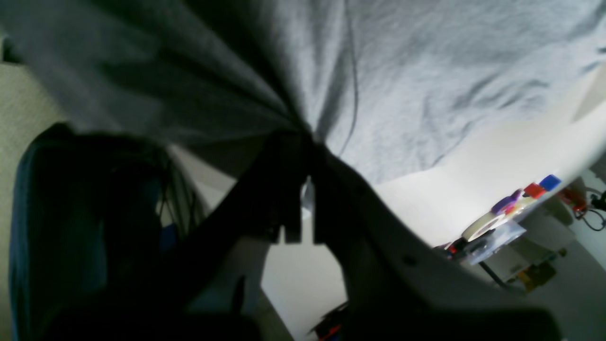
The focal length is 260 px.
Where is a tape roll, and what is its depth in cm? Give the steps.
Location: (489, 221)
Edges: (463, 237), (503, 213)
Size in the image = sqrt((503 - 463)**2 + (237 - 213)**2) = 47 px
Real size ~ 11.6 cm
Depth = focal length * real size / size in the image = 260 * 11.6 / 47 = 64.2 cm
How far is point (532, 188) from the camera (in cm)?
66.9
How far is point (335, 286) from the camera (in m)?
0.466
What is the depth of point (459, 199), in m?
0.448
